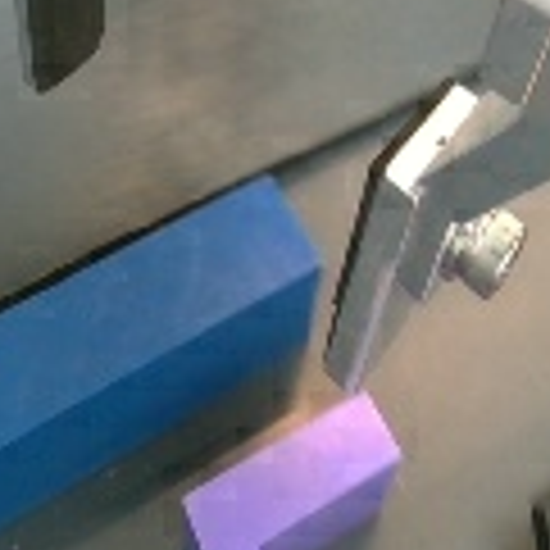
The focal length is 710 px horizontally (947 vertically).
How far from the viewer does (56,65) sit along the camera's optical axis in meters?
0.15

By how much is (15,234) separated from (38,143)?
28 millimetres

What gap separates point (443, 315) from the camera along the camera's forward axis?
297 millimetres

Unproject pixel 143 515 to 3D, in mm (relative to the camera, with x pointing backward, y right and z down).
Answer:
(-242, -46, 63)

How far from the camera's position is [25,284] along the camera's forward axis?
27.1cm

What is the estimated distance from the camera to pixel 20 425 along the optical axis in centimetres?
21.2

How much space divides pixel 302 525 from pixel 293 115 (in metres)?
0.15

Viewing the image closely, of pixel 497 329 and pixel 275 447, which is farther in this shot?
pixel 497 329

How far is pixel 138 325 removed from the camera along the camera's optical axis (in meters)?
0.23

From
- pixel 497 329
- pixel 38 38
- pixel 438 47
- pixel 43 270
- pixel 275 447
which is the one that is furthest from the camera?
pixel 438 47

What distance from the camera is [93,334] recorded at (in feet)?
0.76

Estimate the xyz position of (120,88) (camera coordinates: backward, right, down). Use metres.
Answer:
(-0.284, -0.062, -0.056)

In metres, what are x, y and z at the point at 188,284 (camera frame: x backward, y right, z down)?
(-0.245, -0.030, 0.002)

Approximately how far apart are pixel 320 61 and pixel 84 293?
13.9 cm

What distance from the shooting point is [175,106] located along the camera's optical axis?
294 mm

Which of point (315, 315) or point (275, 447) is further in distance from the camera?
point (315, 315)

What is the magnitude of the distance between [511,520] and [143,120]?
17.7 centimetres

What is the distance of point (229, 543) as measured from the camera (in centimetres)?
21.0

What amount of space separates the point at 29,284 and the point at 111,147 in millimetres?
53

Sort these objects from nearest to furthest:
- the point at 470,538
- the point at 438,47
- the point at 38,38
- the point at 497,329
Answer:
the point at 38,38 < the point at 470,538 < the point at 497,329 < the point at 438,47

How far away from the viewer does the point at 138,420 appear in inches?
9.63

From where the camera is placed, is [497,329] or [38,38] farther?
[497,329]

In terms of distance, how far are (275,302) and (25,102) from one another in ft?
0.37
